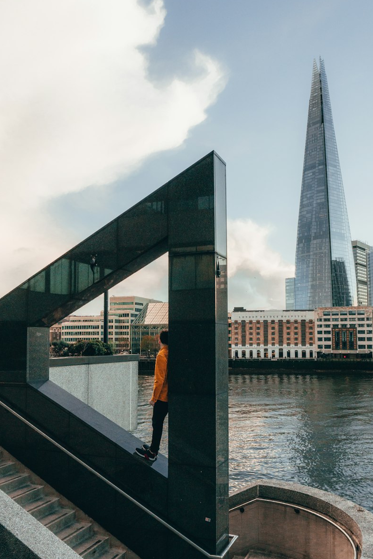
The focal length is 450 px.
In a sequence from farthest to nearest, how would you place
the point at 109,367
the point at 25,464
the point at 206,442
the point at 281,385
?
1. the point at 281,385
2. the point at 109,367
3. the point at 25,464
4. the point at 206,442

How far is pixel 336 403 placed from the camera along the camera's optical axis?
41.9 metres

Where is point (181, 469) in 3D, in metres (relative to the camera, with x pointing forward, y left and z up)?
(5.86, 0.06, -2.52)

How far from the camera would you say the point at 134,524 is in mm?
6154

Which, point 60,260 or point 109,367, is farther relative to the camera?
point 109,367

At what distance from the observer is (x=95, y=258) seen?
7.10 metres

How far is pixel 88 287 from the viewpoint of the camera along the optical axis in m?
7.08

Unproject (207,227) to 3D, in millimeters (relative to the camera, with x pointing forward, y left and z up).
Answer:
(6082, -280, 699)

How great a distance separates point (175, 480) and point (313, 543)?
3619 millimetres

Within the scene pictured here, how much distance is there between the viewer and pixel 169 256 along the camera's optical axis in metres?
6.35

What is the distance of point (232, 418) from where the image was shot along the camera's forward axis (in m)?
32.2

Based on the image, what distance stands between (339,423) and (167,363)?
89.6 feet

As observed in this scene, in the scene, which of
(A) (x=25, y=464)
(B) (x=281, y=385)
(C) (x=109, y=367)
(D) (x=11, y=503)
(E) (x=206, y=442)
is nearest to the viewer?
(D) (x=11, y=503)

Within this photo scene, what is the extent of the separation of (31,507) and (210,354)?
330 centimetres

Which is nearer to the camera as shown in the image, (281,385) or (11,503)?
(11,503)

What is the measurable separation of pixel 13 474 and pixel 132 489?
1987mm

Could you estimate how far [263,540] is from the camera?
8.56 metres

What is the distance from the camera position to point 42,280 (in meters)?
7.38

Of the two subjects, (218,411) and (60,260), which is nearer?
(218,411)

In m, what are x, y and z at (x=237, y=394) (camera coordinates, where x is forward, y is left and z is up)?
(50.67, -5.84, -13.13)

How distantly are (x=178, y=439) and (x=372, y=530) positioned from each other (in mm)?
3200

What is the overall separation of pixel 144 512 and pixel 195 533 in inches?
31.4

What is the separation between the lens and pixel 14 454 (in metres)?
7.09
